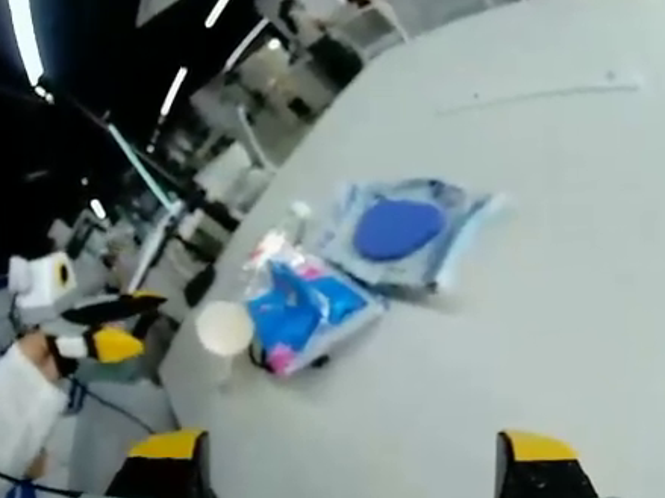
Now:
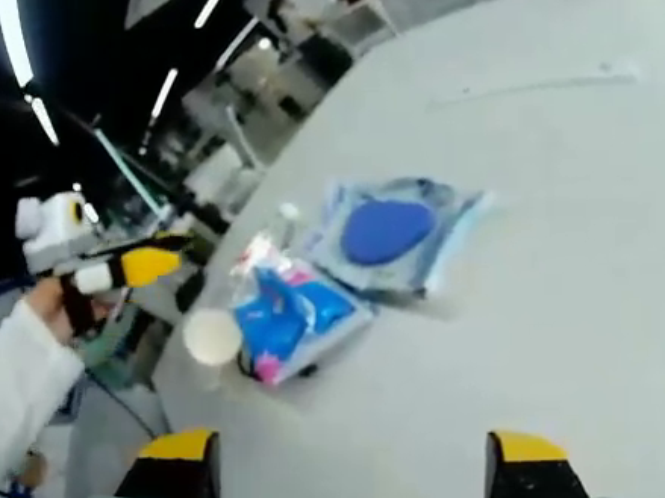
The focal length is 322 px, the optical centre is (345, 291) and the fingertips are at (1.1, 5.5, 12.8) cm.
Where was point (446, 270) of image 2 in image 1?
[457, 268]
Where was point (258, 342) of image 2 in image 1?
[270, 334]
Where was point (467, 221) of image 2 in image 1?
[476, 222]
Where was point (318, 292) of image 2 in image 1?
[331, 287]
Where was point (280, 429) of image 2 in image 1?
[291, 420]
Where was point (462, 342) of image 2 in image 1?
[472, 337]
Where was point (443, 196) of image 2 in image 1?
[453, 197]
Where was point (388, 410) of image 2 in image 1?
[398, 402]
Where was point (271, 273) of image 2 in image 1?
[285, 267]
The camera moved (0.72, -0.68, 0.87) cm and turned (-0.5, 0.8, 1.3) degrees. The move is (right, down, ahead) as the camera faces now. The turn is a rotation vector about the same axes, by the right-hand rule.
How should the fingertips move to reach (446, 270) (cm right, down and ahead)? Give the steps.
In image 1: (457, 268)
Lens distortion: small
Corrected for the turn = (457, 268) rotated by (0.5, -0.8, -1.3) degrees = (451, 263)
Disparity in y = 263 - 270 = -7 px, too small to triangulate
Depth by eye ~ 23.8 cm
Right of the camera ~ 7.7 cm
Down from the camera ~ -1.5 cm
Offset = (right, down, depth) - fingertips = (7.7, -1.5, 23.8) - (1.1, 5.5, 12.8) = (6.6, -7.0, 11.0) cm
Would closing now pinch that exact spot? no
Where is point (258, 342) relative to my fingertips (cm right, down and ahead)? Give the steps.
In image 1: (270, 334)
Lens distortion: small
Corrected for the turn = (270, 334) rotated by (0.5, -0.8, -1.3) degrees = (266, 333)
Disparity in y = 333 - 342 = -9 px, too small to triangulate
Depth by eye ~ 27.8 cm
Right of the camera ~ -7.8 cm
Down from the camera ~ 4.6 cm
Offset = (right, down, depth) - fingertips = (-7.8, 4.6, 27.8) - (1.1, 5.5, 12.8) = (-8.9, -0.9, 15.0) cm
Would closing now pinch that exact spot? no
